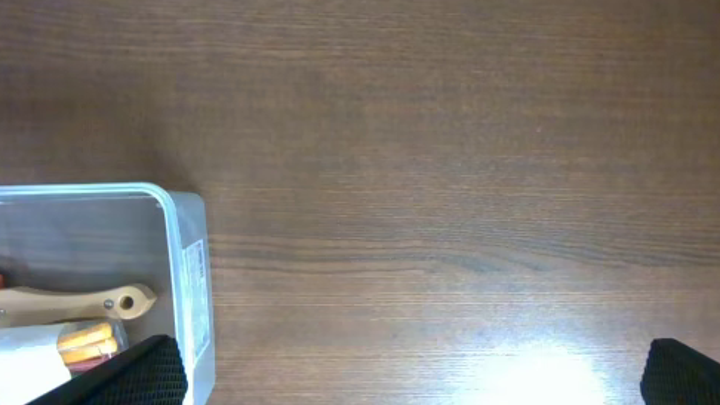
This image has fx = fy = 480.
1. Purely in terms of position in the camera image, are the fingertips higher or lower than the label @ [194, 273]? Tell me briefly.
The fingertips are lower in the camera image.
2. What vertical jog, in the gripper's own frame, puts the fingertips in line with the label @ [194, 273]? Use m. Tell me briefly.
It's 0.125 metres down.
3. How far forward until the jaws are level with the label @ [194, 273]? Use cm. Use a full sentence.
The remaining forward travel before the fingers are even with the label @ [194, 273] is 20.6 centimetres.
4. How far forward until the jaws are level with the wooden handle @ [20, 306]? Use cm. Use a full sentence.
The remaining forward travel before the fingers are even with the wooden handle @ [20, 306] is 21.3 centimetres.
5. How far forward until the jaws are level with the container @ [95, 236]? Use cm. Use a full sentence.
The remaining forward travel before the fingers are even with the container @ [95, 236] is 25.4 centimetres.
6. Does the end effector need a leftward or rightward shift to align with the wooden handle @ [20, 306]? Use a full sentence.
The lateral correction needed for the wooden handle @ [20, 306] is to the left.
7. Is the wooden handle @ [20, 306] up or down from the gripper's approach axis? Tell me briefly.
It's down in the gripper's frame.
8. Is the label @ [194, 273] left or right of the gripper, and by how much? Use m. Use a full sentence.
The lateral shift required before the jaws line up with the label @ [194, 273] is 0.151 metres left.
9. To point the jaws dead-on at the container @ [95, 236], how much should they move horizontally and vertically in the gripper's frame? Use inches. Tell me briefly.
The gripper should go 9.9 inches left and 4.9 inches down.
